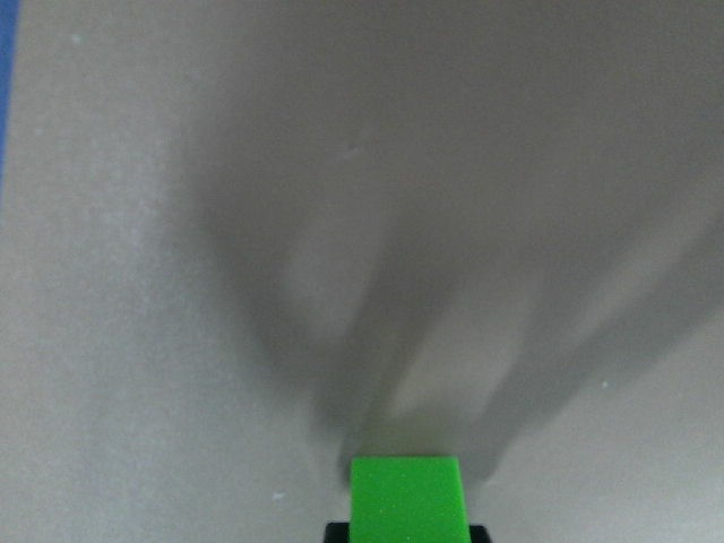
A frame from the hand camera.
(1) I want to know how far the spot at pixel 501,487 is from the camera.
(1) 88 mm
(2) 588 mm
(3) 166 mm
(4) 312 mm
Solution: 3
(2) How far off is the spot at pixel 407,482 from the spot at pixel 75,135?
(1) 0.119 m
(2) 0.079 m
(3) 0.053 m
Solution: 1
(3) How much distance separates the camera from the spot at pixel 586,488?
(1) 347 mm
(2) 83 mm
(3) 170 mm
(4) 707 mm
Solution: 3
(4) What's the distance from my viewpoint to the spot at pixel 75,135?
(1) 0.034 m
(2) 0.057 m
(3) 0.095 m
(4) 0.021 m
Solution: 3
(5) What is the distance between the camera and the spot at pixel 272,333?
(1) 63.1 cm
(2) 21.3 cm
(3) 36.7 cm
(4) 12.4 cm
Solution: 4
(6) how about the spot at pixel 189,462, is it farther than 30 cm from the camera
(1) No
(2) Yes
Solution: 1
